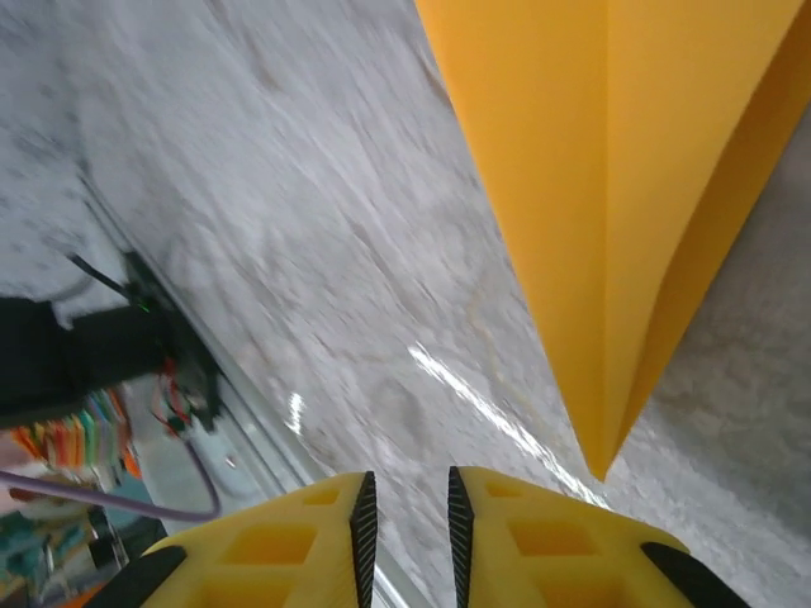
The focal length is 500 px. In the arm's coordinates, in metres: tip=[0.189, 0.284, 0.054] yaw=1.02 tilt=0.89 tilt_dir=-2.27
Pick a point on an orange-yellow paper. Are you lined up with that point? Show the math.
Orange-yellow paper: pixel (589, 89)
Where the gripper would land if lowered straight down: (553, 409)
Gap right in the image ≈ 0.005 m
Gap up in the image ≈ 0.071 m
Image right, in the arm's axes = (cos(yaw), sin(yaw)) = (cos(1.02), sin(1.02)) = (0.523, 0.852)
Image up, in the arm's axes = (-sin(yaw), cos(yaw)) = (-0.852, 0.523)
Move = gap right × image right + gap up × image up = 0.005 × (0.523, 0.852) + 0.071 × (-0.852, 0.523) = (-0.058, 0.041) m
Target = tip + move = (0.189, 0.284) + (-0.058, 0.041) = (0.131, 0.325) m
Distance to move = √((-0.058)² + 0.041²) = 0.071 m
Lined up (within 0.02 m)? 0.071 ≥ 0.02, so no
